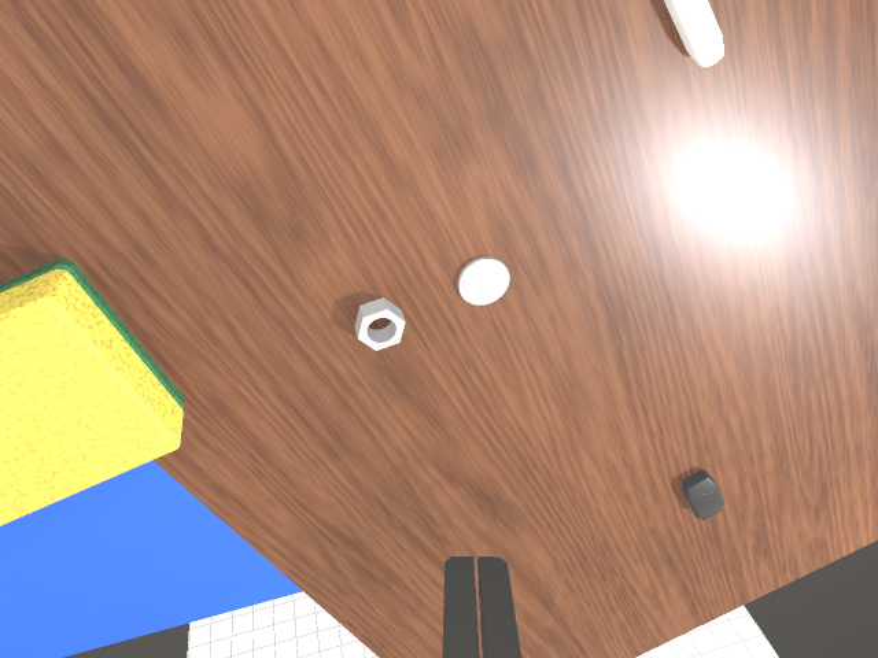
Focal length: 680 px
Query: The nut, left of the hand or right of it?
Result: left
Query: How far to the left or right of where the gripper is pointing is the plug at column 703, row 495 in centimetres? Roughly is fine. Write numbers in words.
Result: right thirteen centimetres
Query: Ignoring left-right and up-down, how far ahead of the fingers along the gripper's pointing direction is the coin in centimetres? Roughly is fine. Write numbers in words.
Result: twelve centimetres
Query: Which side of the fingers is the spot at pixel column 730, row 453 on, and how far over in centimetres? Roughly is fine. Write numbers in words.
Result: right fourteen centimetres
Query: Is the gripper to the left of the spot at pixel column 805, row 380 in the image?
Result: yes
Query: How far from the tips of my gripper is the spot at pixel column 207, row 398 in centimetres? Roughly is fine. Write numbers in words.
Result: fourteen centimetres
